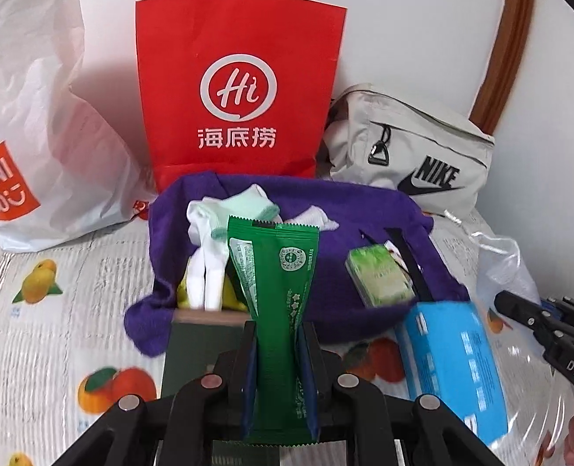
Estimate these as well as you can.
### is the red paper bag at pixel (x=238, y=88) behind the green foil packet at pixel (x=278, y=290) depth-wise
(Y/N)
Y.

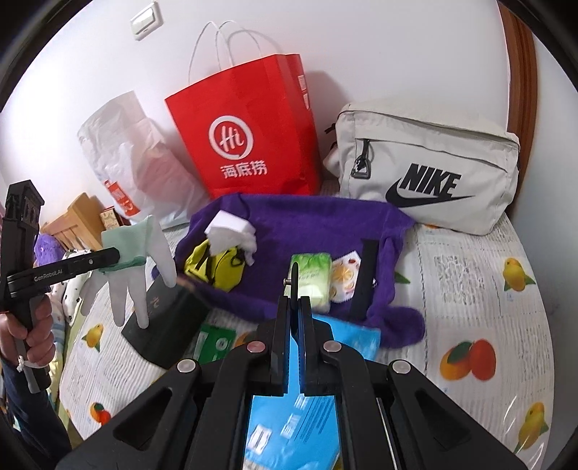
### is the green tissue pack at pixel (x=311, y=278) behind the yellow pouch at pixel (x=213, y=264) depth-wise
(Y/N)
N.

